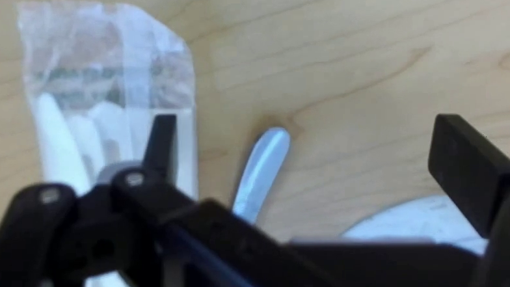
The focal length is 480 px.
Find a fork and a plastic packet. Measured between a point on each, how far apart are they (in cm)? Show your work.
Fork: pixel (261, 175), depth ≈ 18.3 cm
Plastic packet: pixel (86, 39), depth ≈ 15.8 cm
Offset across the image ≈ 7.9 cm
Depth offset = 18.3 − 15.8 = 2.5 cm
Distance = √(offset across the image² + depth offset²) = √(7.9² + 2.5²) = 8.3 cm
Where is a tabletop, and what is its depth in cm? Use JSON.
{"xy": [346, 13], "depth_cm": 16.8}
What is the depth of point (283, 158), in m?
0.184
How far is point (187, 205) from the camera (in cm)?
9.8
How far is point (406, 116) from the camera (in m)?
0.185
